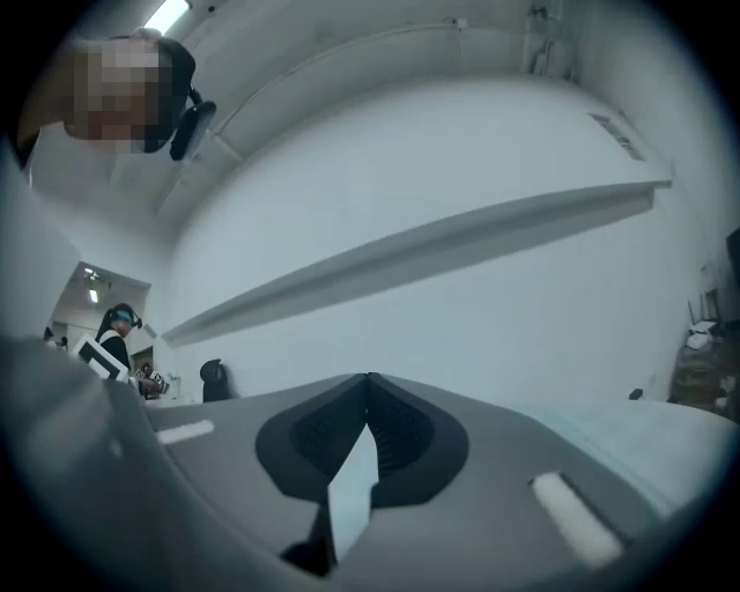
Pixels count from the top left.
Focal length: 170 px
Depth reading at the surface at (348, 220), in millimetres? Roughly is fine. Answer in JSON. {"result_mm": 715}
Tell me the depth offset from the surface at (466, 192) to the surface at (244, 241). Measure in millimetres. Roughly is fine. Answer in JSON. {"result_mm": 358}
Looking at this photo, what's the depth of the surface at (265, 169), in millimetres? Roughly is fine. Answer in JSON. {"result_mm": 1079}
Find the distance between the surface at (459, 246) and the camera. Measure in millimetres. Roughly is fine. Answer in JSON. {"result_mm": 712}
How far is the surface at (265, 169) away from the surface at (466, 192), in millimetres? Roughly is fine. Answer in JSON. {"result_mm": 1430}
